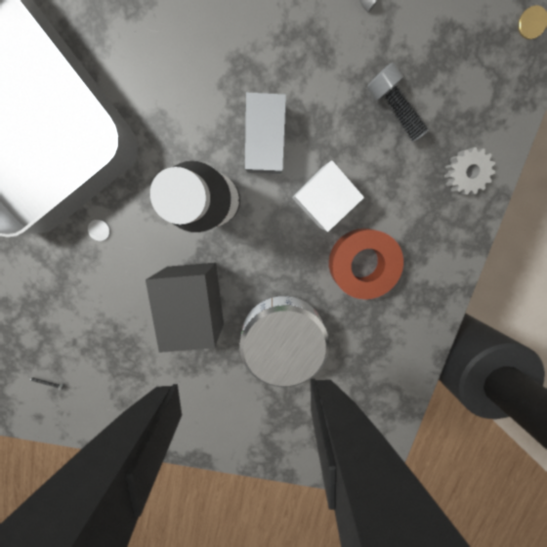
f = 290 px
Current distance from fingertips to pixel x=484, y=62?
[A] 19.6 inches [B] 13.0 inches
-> B
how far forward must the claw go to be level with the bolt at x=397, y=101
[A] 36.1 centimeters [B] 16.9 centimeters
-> B
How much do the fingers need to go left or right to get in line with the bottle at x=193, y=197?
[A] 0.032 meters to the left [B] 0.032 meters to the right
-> A
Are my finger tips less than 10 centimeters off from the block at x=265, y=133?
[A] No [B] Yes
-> A
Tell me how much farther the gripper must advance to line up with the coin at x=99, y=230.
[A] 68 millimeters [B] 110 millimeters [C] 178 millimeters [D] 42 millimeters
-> C
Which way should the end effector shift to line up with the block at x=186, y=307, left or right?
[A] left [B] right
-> A
